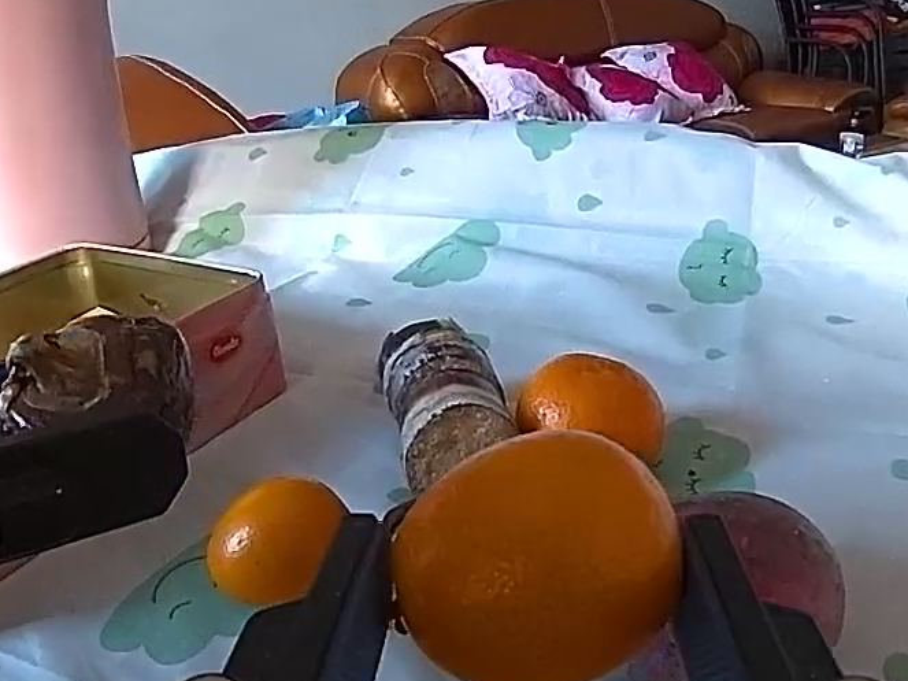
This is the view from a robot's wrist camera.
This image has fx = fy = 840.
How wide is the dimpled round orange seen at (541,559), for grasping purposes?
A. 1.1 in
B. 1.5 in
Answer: B
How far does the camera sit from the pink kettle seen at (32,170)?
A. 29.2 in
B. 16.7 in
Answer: B
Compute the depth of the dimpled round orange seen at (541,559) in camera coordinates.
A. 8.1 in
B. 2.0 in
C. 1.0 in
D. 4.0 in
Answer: D
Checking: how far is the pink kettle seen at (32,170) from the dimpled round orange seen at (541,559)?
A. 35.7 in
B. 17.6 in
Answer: B
